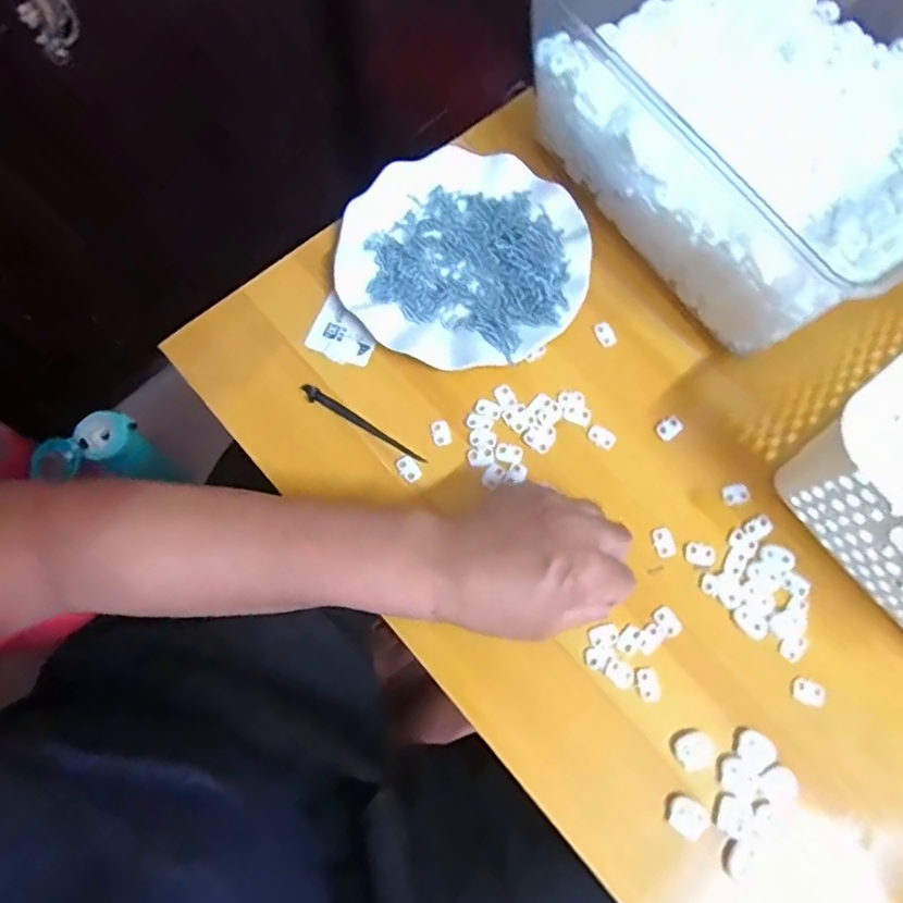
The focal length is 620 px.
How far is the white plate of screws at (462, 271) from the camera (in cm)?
47.8
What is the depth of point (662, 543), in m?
0.422
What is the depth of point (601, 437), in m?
0.446
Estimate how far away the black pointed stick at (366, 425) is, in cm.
44.5
